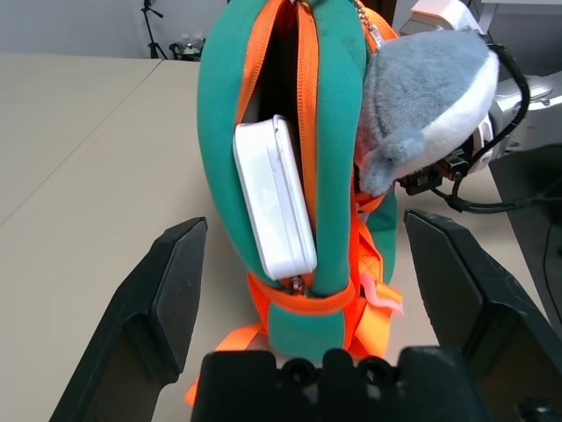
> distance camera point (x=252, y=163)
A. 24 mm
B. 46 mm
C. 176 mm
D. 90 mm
C. 176 mm
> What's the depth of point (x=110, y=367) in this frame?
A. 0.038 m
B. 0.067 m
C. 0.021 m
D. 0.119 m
B. 0.067 m
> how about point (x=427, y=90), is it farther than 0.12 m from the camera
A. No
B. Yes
B. Yes
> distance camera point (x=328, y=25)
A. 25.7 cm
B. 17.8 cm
B. 17.8 cm
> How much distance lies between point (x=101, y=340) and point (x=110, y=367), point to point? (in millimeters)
6 mm
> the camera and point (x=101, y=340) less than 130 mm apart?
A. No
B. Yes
B. Yes
